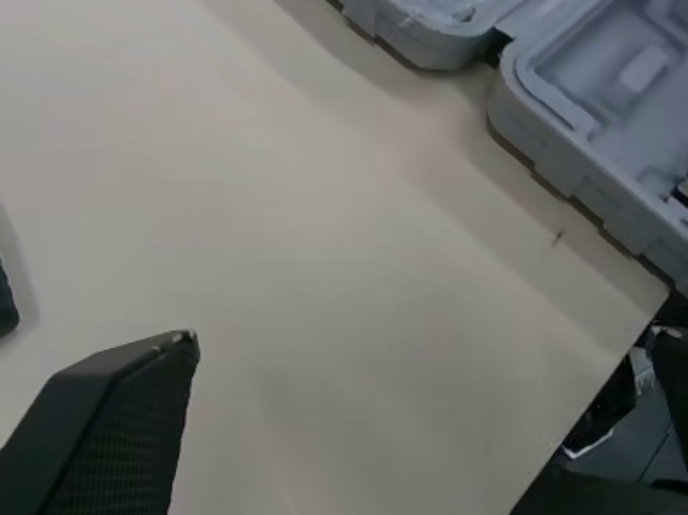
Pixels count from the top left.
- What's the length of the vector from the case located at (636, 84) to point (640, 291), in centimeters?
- About 6.7 centimeters.
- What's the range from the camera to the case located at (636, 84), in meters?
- It's about 0.205 meters away.
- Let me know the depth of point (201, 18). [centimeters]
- 20.2 centimeters from the camera.
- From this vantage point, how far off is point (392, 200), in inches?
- Its depth is about 7.1 inches.
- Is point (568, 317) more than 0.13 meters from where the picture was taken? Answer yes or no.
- Yes
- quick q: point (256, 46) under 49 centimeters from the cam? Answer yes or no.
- Yes
